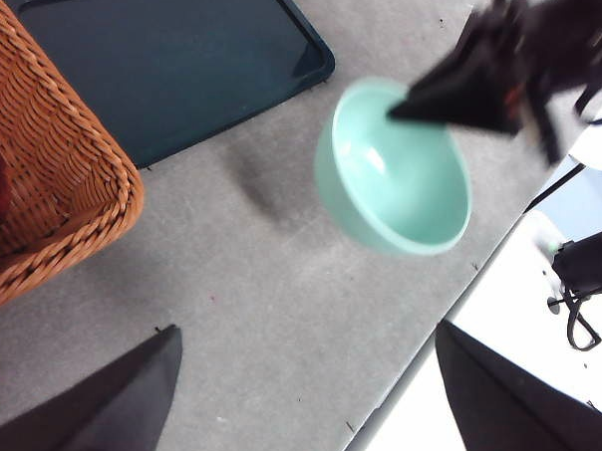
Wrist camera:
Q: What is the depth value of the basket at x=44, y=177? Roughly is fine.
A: The basket at x=44, y=177 sits about 30 cm away.
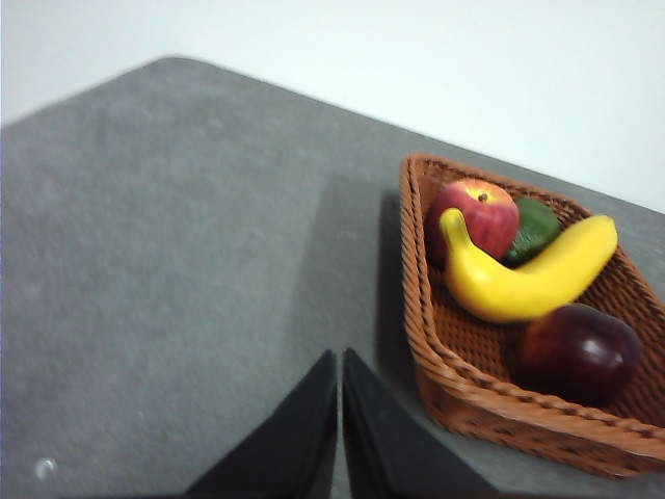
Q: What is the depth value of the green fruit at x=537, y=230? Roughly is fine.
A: The green fruit at x=537, y=230 sits about 39 cm away.
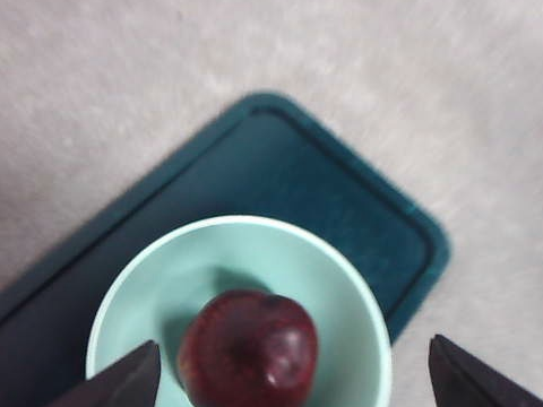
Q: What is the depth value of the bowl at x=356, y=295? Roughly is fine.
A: The bowl at x=356, y=295 sits about 23 cm away.
